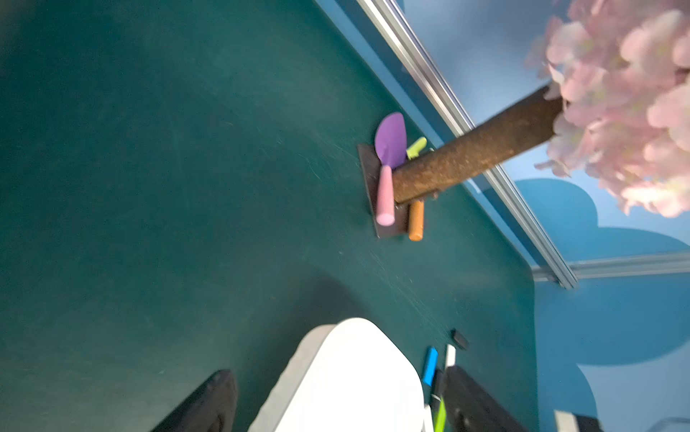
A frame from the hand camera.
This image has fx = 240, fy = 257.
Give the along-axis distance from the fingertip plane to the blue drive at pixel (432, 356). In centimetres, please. 19.3 cm
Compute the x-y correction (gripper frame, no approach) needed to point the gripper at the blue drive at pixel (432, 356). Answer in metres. 0.145 m right; 0.258 m down
